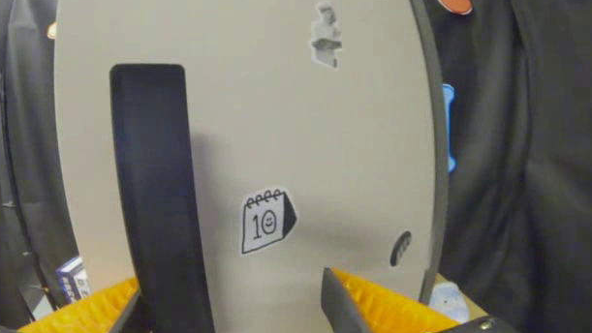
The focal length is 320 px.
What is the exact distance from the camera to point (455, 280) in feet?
3.358

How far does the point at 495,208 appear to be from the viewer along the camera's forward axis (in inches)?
38.49

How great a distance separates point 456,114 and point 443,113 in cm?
65.2

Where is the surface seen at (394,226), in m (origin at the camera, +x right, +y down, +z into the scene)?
(0.100, 0.068, 0.302)

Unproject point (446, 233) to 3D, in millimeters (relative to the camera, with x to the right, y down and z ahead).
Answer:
(511, 257, 964)

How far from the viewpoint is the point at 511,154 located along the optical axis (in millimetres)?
946

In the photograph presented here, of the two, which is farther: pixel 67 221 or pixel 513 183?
pixel 513 183

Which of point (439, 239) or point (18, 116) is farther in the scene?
point (18, 116)

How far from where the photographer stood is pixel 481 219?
0.976 metres

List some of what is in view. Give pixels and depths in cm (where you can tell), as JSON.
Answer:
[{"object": "small box", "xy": [73, 277], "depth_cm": 50.2}, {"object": "tall black handle", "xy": [157, 198]}, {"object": "pale cabinet door", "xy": [282, 113]}]

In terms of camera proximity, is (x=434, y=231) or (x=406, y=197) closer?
(x=406, y=197)

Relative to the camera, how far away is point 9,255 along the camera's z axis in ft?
2.115

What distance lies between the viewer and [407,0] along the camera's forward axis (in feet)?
1.048

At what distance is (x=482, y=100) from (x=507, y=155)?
0.788ft

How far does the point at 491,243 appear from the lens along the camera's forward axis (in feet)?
3.326

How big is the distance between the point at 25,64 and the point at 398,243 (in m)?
1.073

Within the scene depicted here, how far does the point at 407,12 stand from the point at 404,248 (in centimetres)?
30.4

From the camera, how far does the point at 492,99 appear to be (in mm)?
906
